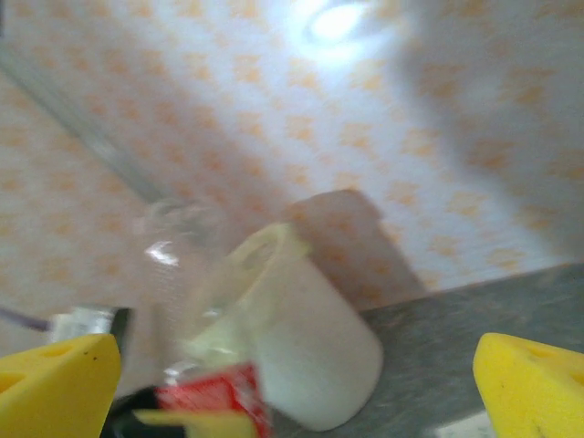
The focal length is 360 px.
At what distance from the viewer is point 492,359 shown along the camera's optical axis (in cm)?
8.6

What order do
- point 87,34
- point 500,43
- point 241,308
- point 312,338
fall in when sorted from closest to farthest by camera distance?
point 500,43
point 241,308
point 312,338
point 87,34

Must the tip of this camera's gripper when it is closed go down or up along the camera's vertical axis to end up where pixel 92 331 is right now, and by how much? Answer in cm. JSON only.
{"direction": "down", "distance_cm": 3.3}

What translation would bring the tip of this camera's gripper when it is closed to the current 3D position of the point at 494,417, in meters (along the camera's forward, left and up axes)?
(-0.007, -0.048, -0.014)

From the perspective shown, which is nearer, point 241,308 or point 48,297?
point 241,308

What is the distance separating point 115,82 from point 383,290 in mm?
682

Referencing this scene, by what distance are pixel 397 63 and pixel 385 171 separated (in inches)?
6.57

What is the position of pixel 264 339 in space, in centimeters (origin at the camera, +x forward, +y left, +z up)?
(52.2, 4.6, -18.2)

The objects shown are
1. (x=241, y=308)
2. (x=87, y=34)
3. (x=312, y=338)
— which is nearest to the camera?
(x=241, y=308)

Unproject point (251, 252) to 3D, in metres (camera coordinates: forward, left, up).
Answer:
(0.746, 0.092, -0.076)

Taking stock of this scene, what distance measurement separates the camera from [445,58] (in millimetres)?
430

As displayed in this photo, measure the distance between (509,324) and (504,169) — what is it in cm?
23.2

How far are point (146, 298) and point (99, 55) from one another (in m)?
0.49

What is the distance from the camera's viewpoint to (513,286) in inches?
22.38

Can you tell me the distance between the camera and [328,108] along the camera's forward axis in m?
0.54

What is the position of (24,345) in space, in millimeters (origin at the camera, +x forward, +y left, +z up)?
(590, 453, -216)

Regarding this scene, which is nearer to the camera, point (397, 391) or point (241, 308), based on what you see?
point (241, 308)

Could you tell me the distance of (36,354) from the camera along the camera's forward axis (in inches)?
3.01

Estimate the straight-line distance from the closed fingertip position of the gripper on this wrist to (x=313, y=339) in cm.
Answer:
49.1

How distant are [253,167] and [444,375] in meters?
0.48

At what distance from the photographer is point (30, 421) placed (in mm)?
64

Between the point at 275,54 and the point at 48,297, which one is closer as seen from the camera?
the point at 275,54

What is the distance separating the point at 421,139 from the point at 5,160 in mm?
752

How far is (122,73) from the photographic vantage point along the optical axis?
66.5 cm

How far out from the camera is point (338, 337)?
589 mm

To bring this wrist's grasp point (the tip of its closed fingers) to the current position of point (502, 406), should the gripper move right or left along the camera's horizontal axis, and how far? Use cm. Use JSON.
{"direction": "right", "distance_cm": 4.8}

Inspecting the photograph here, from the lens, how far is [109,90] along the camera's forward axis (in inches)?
27.95
